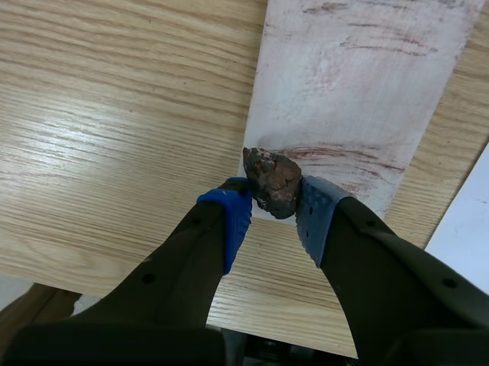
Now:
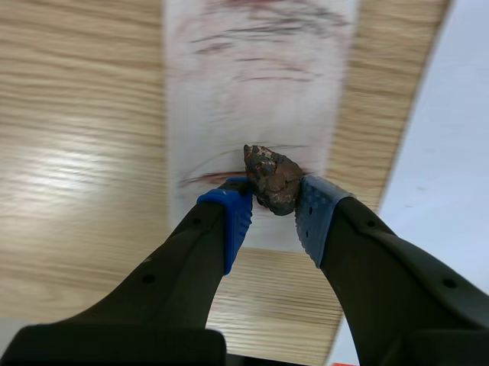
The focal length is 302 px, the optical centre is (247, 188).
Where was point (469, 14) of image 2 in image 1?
out of view
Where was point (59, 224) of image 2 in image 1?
[104, 187]
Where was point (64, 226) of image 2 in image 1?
[110, 189]
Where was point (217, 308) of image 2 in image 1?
[259, 288]
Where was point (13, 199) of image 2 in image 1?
[59, 155]
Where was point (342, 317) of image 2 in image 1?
hidden
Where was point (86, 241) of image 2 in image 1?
[131, 207]
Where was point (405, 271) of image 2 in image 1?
on the gripper
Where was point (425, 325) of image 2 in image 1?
on the gripper
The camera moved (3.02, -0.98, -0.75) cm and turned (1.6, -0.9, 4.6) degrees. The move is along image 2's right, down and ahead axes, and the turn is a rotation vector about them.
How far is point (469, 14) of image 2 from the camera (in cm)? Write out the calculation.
Same point in image 1: out of view, so can't triangulate
Depth by eye ≈ 9.8 cm
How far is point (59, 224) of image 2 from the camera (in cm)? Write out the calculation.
Same point in image 1: (104, 187)
Lens distortion: small
Corrected for the turn = (104, 187) rotated by (-1.6, 0.9, -4.6) degrees = (110, 207)
Disparity in x = 110 - 59 = 51 px
Pixels from centre = 110 - 247 = -137 px
Depth = (focal length * move right - pixels from centre * move ahead) / disparity = (302 * 3.02 - (-137) * (-0.75)) / 51 = (912.04 - 102.75) / 51 = 809.29 / 51 = 15.9 cm
